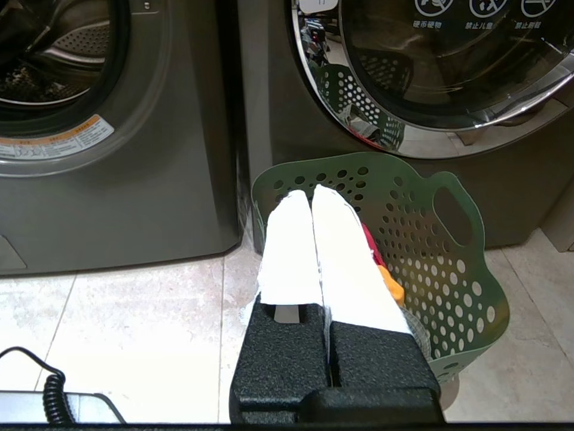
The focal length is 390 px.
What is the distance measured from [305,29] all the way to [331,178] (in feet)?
0.830

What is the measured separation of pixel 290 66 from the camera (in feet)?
1.833

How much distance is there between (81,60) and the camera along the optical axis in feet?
3.231

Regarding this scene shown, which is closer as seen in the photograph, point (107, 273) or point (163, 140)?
point (163, 140)

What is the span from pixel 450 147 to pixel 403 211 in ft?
0.434

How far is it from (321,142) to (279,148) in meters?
0.073

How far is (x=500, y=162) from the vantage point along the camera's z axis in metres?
0.706

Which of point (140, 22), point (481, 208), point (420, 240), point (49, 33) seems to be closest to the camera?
point (140, 22)

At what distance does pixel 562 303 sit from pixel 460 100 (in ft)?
1.697

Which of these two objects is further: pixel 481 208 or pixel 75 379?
pixel 481 208

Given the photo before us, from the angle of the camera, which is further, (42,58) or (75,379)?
(42,58)

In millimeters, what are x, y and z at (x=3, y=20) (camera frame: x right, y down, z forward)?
(-683, -469, 902)

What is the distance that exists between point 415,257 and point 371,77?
304 millimetres

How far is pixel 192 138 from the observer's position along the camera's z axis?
0.650 m

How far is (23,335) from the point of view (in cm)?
72.9

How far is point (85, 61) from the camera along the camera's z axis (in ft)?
3.223

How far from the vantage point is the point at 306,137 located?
645 mm

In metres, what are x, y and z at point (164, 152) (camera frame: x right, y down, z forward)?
(-0.212, -0.109, 0.655)

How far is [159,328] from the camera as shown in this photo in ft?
2.457

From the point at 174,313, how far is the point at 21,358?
0.284m

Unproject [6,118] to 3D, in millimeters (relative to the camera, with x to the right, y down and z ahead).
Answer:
(-467, -162, 625)

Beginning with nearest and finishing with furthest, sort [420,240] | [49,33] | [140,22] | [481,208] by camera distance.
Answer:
[140,22] < [420,240] < [481,208] < [49,33]

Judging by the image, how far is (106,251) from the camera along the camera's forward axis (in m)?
0.790
